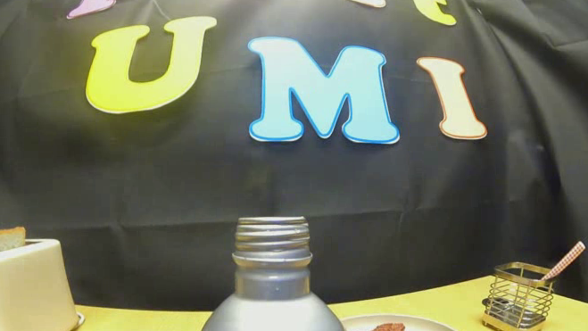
Camera-to-point (133, 136) range? Give it in mm. Number only. Answer: 515
How do point (231, 321) and point (491, 300) compare, which is closer to the camera? Answer: point (231, 321)
What's the as-the-crow-flies distance from point (133, 136) to point (157, 138)? Give it in mm. Number only. Answer: 52
